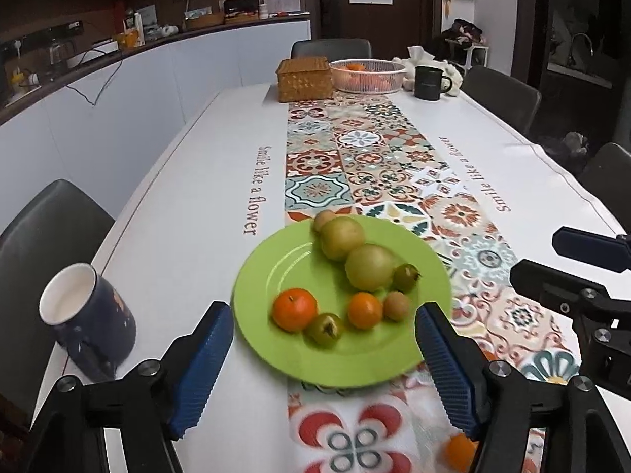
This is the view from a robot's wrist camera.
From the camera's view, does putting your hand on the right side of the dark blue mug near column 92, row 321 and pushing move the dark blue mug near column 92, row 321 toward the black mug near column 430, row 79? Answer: no
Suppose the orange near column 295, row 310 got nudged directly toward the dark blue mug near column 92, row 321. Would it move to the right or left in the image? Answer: left
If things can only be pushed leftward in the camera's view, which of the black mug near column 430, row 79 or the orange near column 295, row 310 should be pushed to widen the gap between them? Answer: the orange
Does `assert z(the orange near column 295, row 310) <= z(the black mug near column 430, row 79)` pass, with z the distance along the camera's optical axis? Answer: yes
